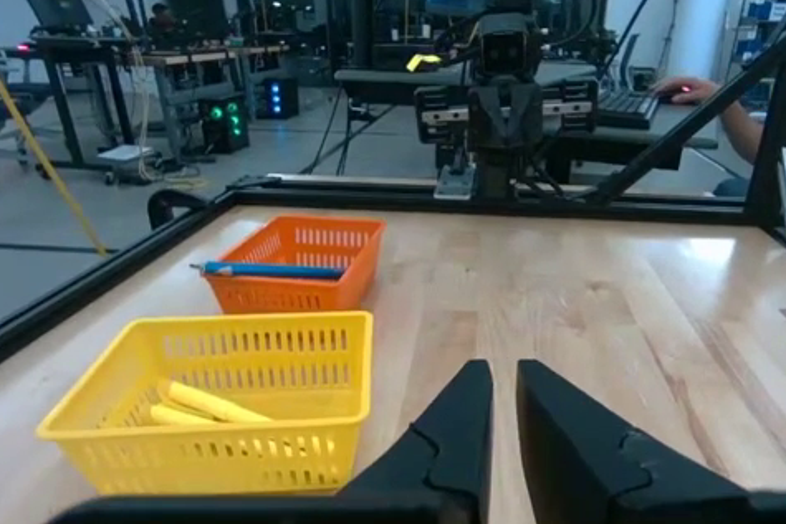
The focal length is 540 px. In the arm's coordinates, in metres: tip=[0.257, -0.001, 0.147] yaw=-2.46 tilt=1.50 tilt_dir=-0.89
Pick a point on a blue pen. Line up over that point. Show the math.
Blue pen: pixel (234, 270)
Where the gripper would land: below the image
Error right in the image ≈ -0.180 m
Error up in the image ≈ 0.285 m
Image right, in the arm's axes = (cos(yaw), sin(yaw)) = (cos(-2.46), sin(-2.46)) = (-0.777, -0.630)
Image up, in the arm's axes = (-sin(yaw), cos(yaw)) = (0.630, -0.777)
Move = error right × image right + error up × image up = -0.180 × (-0.777, -0.630) + 0.285 × (0.630, -0.777) = (0.319, -0.108) m
New position = tip + move = (0.257, -0.001) + (0.319, -0.108) = (0.576, -0.109) m
Distance to move = √(0.319² + (-0.108)²) = 0.337 m
Lined up already (within 0.02 m)? 0.337 ≥ 0.02, so no
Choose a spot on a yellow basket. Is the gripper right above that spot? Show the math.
Yellow basket: pixel (282, 362)
Where the gripper would land: below the image
Error right in the image ≈ -0.125 m
Error up in the image ≈ 0.215 m
Image right, in the arm's axes = (cos(yaw), sin(yaw)) = (cos(-2.46), sin(-2.46)) = (-0.777, -0.630)
Image up, in the arm's axes = (-sin(yaw), cos(yaw)) = (0.630, -0.777)
Move = error right × image right + error up × image up = -0.125 × (-0.777, -0.630) + 0.215 × (0.630, -0.777) = (0.233, -0.088) m
New position = tip + move = (0.257, -0.001) + (0.233, -0.088) = (0.490, -0.089) m
Distance to move = √(0.233² + (-0.088)²) = 0.249 m
Lined up (within 0.02 m)? 0.249 ≥ 0.02, so no
